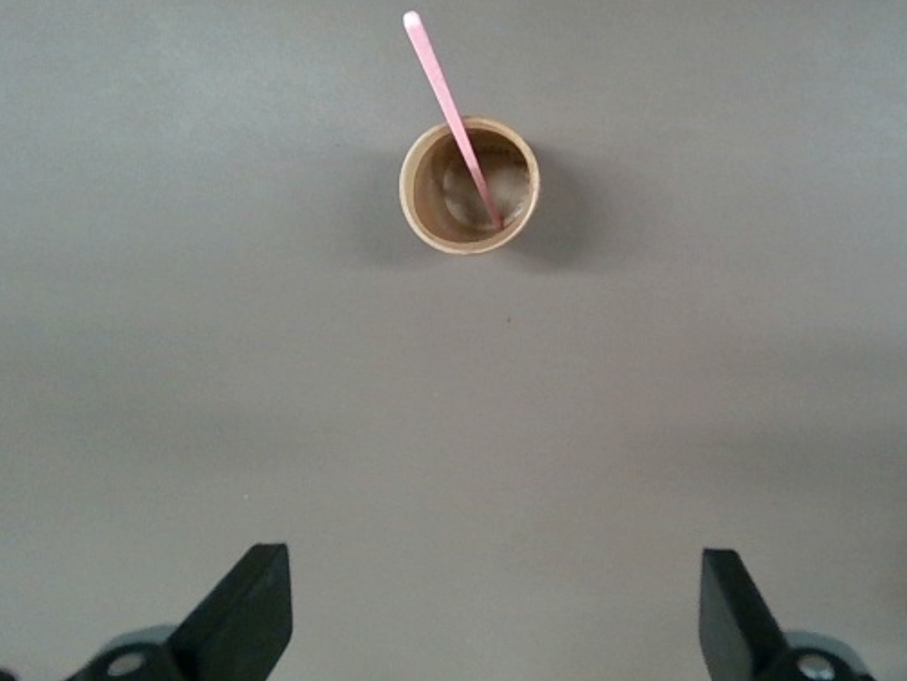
Reading the image from its top edge downward, does the pink chopstick at [412, 22] come before the tan-brown cup at [448, 194]?
(A) yes
(B) no
=> A
In a nearest-first ordering of the pink chopstick at [412, 22] and the tan-brown cup at [448, 194] by distance from the camera, would placing the tan-brown cup at [448, 194] second be correct or wrong?
(A) correct
(B) wrong
=> A
